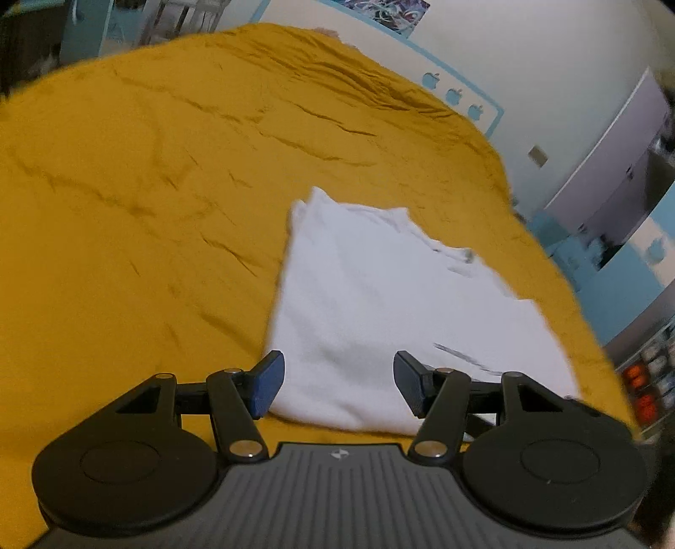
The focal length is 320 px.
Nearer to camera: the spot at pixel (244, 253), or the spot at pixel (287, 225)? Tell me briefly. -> The spot at pixel (244, 253) is in front.
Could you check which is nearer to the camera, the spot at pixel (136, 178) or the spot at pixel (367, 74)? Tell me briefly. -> The spot at pixel (136, 178).
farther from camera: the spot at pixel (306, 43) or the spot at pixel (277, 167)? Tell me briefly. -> The spot at pixel (306, 43) is the farther one.
